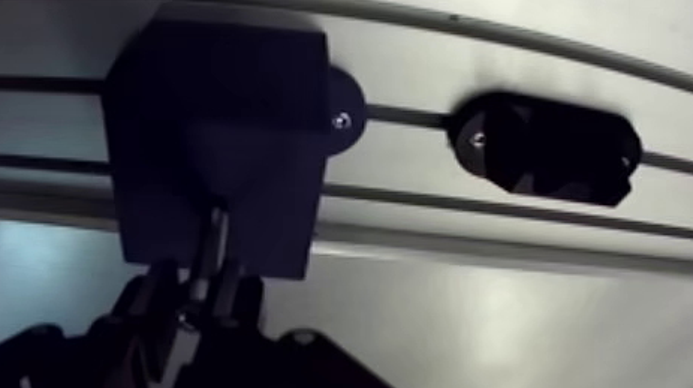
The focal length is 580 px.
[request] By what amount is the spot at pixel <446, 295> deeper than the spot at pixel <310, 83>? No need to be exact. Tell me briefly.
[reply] 13 cm more distance.
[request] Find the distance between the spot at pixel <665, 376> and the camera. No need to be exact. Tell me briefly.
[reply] Somewhere near 43 cm.
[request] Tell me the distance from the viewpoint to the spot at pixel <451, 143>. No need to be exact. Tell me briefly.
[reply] Close to 27 cm.
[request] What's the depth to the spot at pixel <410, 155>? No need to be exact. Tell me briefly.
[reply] Around 28 cm.
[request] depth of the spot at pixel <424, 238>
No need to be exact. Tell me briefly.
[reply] About 31 cm.
